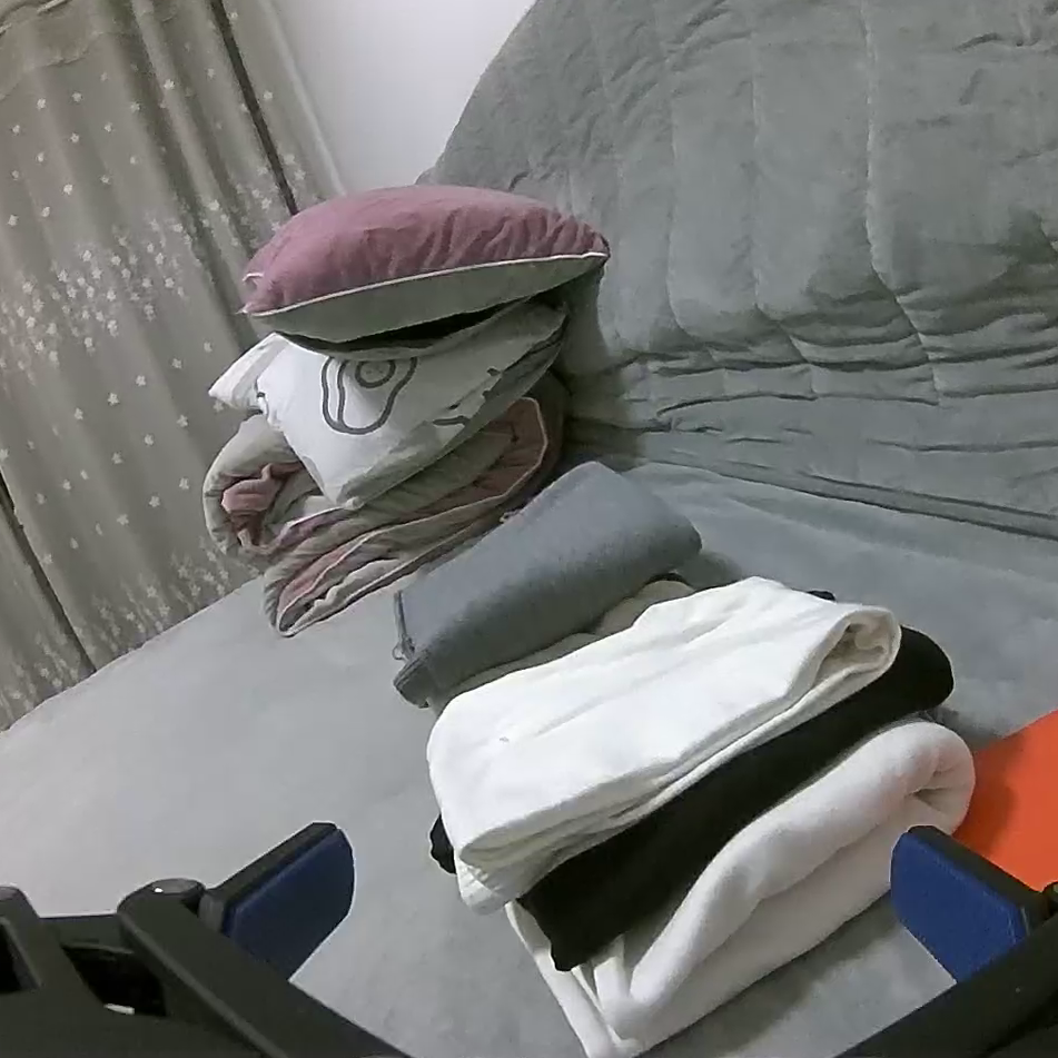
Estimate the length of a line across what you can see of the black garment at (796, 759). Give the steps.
True size ≈ 18.5 cm
Opposite edges: (544, 933), (946, 658)
Apparent size = sqrt((946 - 544)^2 + (933 - 658)^2) = 487 px
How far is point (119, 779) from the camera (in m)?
0.789
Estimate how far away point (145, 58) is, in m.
1.883
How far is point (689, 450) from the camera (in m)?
0.845
